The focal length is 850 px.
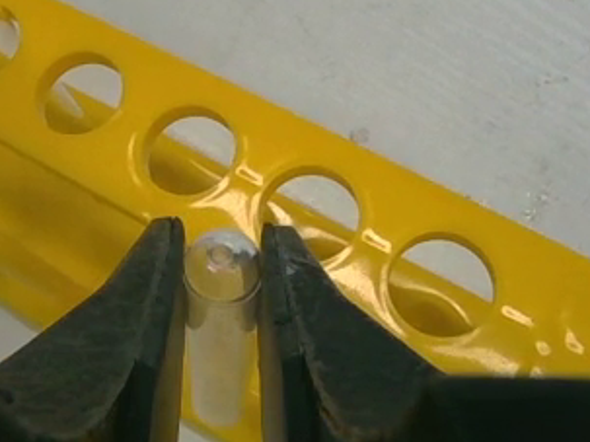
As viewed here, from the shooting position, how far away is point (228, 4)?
0.305m

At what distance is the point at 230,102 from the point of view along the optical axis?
0.635ft

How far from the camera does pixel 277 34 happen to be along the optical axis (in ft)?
0.985

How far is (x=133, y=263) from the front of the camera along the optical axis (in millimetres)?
121

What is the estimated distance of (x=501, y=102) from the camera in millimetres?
287

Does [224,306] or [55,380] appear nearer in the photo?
[55,380]

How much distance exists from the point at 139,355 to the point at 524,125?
22.1cm

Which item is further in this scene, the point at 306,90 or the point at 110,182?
the point at 306,90

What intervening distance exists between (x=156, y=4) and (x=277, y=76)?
0.055 metres

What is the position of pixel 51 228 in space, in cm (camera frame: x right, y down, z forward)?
(-7.8, 0.2, 26.8)

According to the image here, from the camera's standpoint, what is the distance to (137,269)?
0.117m

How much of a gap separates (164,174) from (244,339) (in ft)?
0.229

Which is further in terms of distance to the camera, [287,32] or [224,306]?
[287,32]

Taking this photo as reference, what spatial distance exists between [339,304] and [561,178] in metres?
0.192

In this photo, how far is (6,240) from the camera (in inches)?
10.65

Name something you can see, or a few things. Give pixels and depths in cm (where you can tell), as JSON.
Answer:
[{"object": "short clear glass tube", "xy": [215, 324]}, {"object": "yellow holed rack", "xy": [199, 158], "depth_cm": 19.3}]

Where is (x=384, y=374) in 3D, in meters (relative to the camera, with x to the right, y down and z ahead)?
(0.008, 0.015, 0.084)

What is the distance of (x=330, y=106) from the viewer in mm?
291
